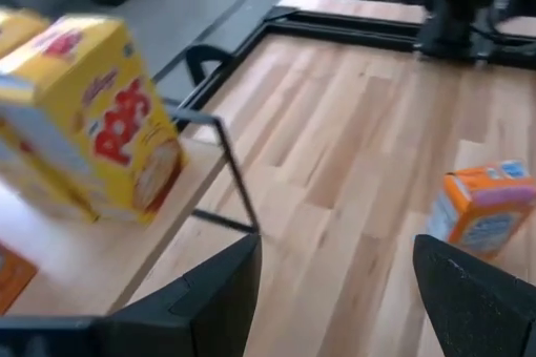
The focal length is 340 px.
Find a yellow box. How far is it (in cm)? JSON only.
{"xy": [69, 88], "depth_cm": 17.4}
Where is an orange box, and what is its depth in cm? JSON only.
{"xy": [4, 272], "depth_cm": 21.6}
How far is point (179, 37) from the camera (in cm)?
255.5
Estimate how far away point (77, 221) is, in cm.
26.1
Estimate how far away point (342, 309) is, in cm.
35.2
